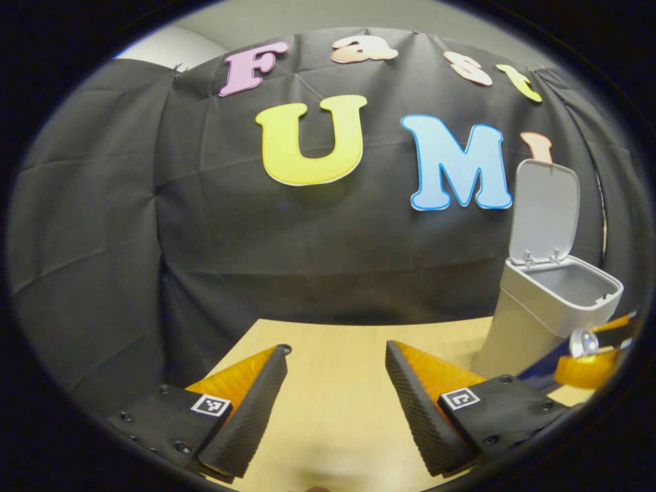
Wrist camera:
For the point at (x=486, y=129) versus the point at (x=184, y=111), closer to the camera is the point at (x=486, y=129).
The point at (x=324, y=164) sits 57.9 cm from the camera.
In camera coordinates, the point at (x=290, y=256) has a depth of 65.8 cm.
The range from the camera to the point at (x=203, y=203) is 66.2 cm.
Measured from the camera, the point at (x=418, y=298) is 62.8 cm away.
